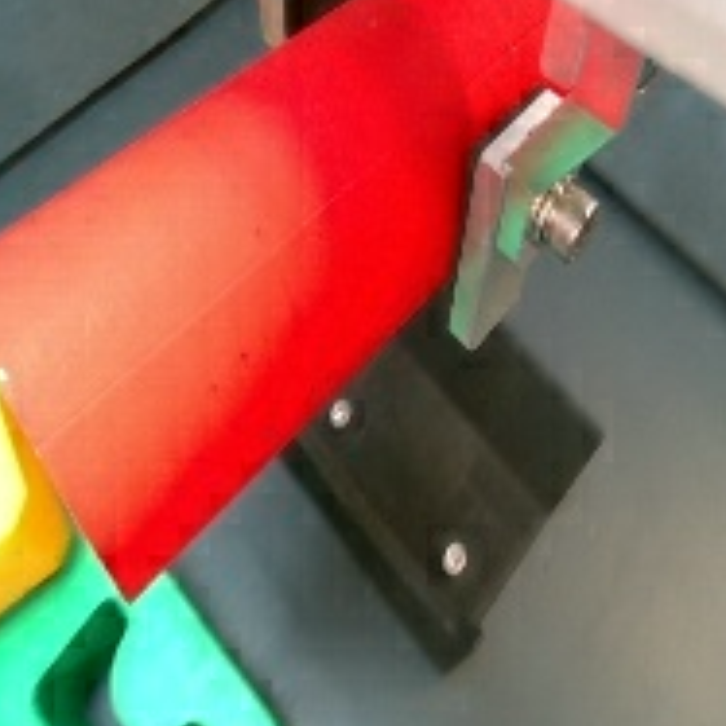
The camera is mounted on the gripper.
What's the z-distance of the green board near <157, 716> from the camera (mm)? 221 millimetres
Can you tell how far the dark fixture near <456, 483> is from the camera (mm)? 298 millimetres
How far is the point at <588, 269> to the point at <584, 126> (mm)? 258 millimetres
